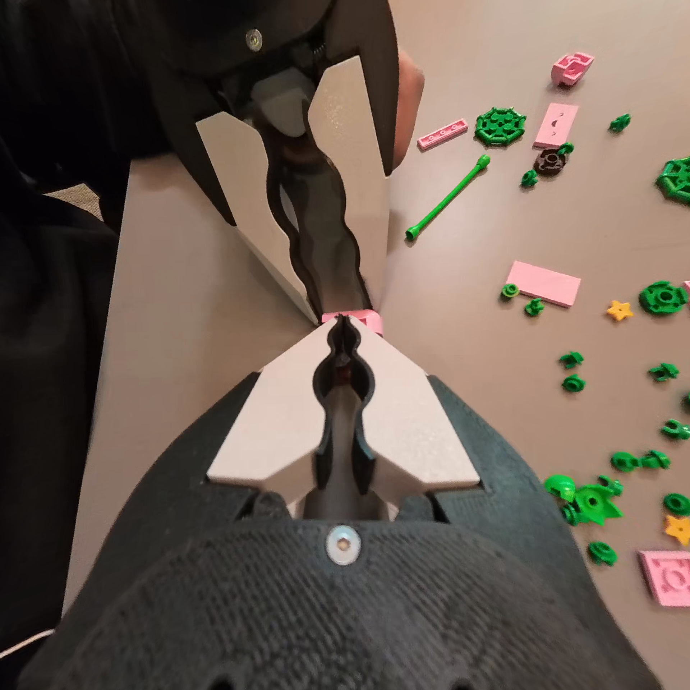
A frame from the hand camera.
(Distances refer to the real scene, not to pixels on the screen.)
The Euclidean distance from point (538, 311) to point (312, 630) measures 0.157 metres.
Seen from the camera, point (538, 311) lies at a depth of 0.146 metres.
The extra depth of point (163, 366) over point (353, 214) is 0.048 metres.
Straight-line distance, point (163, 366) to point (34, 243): 0.124 metres.
